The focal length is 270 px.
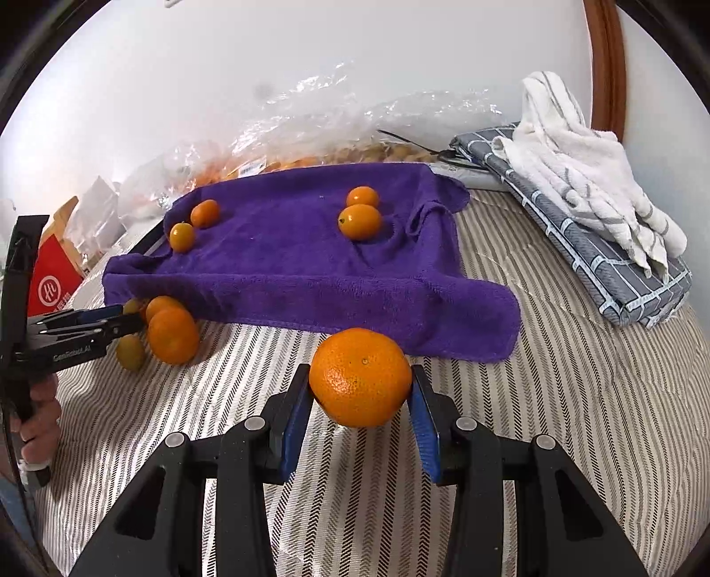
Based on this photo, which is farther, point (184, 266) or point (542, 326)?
point (184, 266)

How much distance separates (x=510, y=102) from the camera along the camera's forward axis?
27.6cm

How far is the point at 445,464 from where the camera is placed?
0.064 m

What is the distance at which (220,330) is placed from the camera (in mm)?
179

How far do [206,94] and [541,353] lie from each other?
636 mm

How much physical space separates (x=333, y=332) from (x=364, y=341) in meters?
0.058

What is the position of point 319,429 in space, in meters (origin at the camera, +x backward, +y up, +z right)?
(-0.124, -0.064, -0.020)

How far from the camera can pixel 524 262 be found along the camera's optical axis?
0.636ft

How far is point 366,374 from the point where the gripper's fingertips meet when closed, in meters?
0.032

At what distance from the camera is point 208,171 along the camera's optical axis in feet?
1.241

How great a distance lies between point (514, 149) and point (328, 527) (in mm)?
329

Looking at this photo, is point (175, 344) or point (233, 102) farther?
point (233, 102)

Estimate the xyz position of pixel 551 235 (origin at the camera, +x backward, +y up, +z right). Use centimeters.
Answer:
(-18.7, 5.6, 16.3)

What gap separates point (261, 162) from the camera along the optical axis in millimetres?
371

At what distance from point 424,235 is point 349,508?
0.164 m

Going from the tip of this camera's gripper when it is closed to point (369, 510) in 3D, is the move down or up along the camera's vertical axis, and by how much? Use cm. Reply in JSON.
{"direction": "down", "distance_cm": 5.4}

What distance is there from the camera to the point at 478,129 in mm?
302

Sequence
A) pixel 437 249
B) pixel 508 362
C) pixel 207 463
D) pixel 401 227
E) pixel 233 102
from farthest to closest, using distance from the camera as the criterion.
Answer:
1. pixel 233 102
2. pixel 401 227
3. pixel 437 249
4. pixel 508 362
5. pixel 207 463

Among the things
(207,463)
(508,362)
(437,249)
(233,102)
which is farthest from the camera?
(233,102)

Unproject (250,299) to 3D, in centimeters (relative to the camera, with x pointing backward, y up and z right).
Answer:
(-16.3, 0.1, -7.0)

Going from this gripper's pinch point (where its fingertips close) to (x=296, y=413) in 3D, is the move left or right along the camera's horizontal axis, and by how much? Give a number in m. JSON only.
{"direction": "left", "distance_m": 0.022}

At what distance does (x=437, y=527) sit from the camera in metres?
0.083

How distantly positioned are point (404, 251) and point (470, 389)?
114mm

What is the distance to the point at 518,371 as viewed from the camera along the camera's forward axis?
0.131m

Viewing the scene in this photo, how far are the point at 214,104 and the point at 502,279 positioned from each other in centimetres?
56.6

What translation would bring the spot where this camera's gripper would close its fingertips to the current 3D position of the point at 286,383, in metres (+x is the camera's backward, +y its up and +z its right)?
(-0.016, -0.010, -0.043)

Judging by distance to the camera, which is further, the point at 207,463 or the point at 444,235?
the point at 444,235
